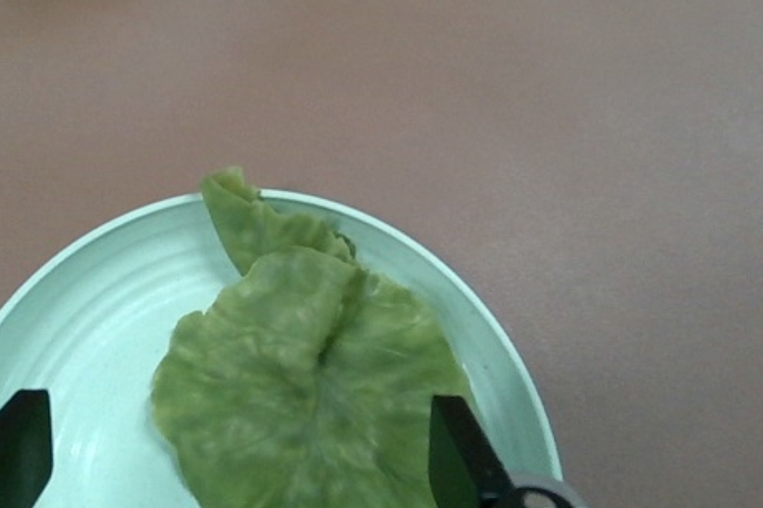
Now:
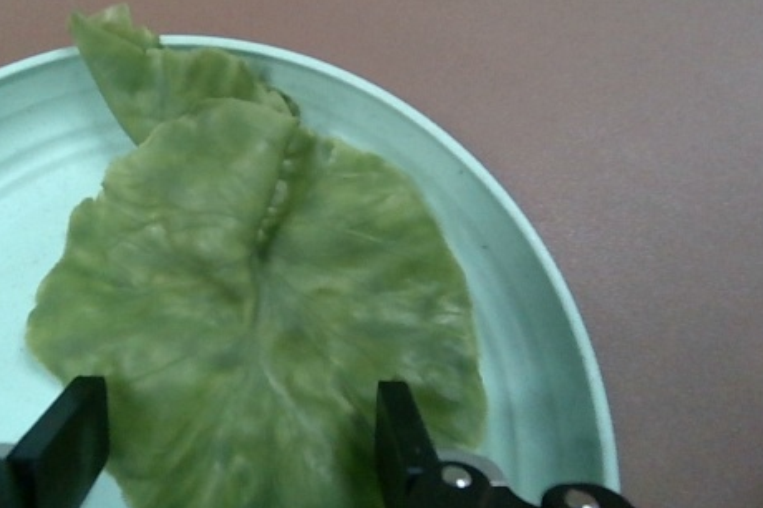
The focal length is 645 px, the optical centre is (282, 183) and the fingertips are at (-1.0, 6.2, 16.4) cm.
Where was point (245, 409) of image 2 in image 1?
[307, 475]
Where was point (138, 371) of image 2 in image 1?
[236, 444]
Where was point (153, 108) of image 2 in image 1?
[252, 244]
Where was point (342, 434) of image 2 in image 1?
[377, 495]
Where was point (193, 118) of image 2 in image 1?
[281, 257]
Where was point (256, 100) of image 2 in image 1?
[328, 248]
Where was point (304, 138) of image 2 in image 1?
[358, 272]
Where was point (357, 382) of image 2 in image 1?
[389, 458]
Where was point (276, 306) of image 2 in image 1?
[329, 400]
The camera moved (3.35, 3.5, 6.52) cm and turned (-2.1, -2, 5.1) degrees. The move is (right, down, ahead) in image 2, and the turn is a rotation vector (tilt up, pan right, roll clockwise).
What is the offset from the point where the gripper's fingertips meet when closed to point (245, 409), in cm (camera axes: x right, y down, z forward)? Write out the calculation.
Match in image 1: (307, 475)
Lens distortion: small
Without the rotation = (307, 475) rotated by (2.1, 2, -5.1) degrees = (354, 443)
Disparity in x = 354 - 245 = 109 px
Pixels from centre = 354 - 282 = 72 px
Depth = (focal length * move right - pixels from centre * move ahead) / disparity = (645 * 3.35 - 72 * 6.52) / 109 = (2160.75 - 469.44) / 109 = 1691.31 / 109 = 15.5 cm
Right of the camera = (x - centre x) * depth / focal length = (245 - 282) * 15.5 / 645 = -0.9 cm
Down from the camera = (y - centre y) * depth / focal length = (409 - 183) * 15.5 / 645 = 5.4 cm
Offset = (right, down, depth) - fingertips = (-0.9, 5.4, 15.5) - (-1.0, 6.2, 16.4) = (0.1, -0.8, -0.9) cm
Between the fingers? yes
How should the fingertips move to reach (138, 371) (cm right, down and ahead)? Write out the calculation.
Match in image 1: (236, 444)
Lens distortion: small
Without the rotation = (236, 444) rotated by (2.1, 2, -5.1) degrees = (281, 419)
Disparity in x = 281 - 138 = 143 px
Pixels from centre = 281 - 282 = -1 px
Depth = (focal length * move right - pixels from centre * move ahead) / disparity = (645 * 3.35 - (-1) * 6.52) / 143 = (2160.75 - (-6.52)) / 143 = 2167.27 / 143 = 15.2 cm
Right of the camera = (x - centre x) * depth / focal length = (138 - 282) * 15.2 / 645 = -3.4 cm
Down from the camera = (y - centre y) * depth / focal length = (371 - 183) * 15.2 / 645 = 4.4 cm
Offset = (right, down, depth) - fingertips = (-3.4, 4.4, 15.2) - (-1.0, 6.2, 16.4) = (-2.4, -1.8, -1.2) cm
Between the fingers? no
